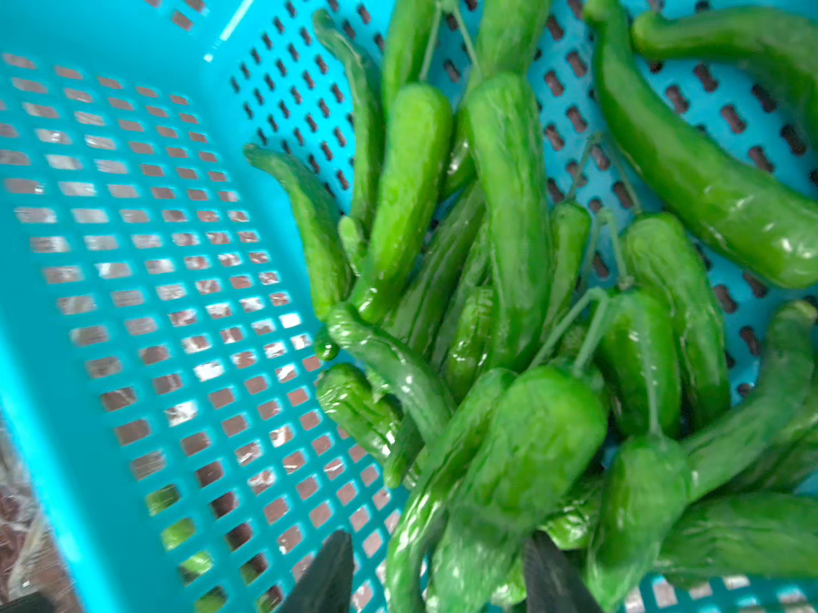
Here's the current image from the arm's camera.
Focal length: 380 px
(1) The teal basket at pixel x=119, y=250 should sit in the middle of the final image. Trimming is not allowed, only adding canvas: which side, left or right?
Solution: Left
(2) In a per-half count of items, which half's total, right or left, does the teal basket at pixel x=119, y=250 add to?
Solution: Left
